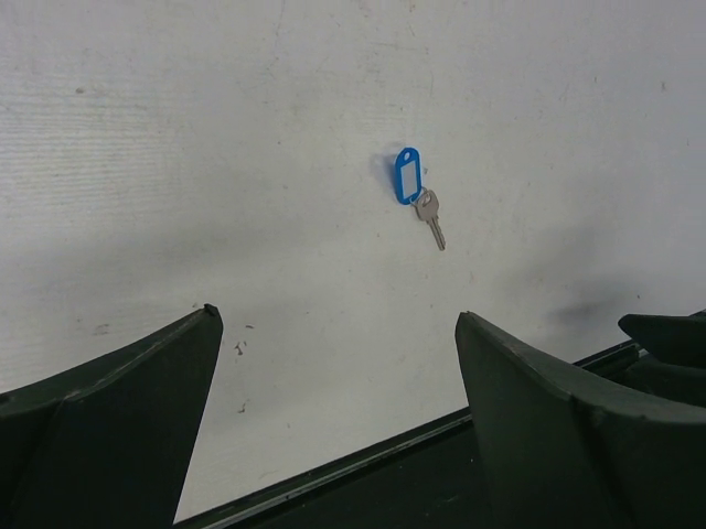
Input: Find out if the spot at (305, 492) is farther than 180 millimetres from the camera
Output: Yep.
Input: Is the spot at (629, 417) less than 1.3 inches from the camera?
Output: Nope.
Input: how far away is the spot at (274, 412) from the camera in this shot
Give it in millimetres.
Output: Roughly 310 millimetres from the viewpoint.
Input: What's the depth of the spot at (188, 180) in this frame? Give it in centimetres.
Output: Roughly 26.2 centimetres from the viewpoint.
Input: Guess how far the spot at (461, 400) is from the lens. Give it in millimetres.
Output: Maybe 408 millimetres.
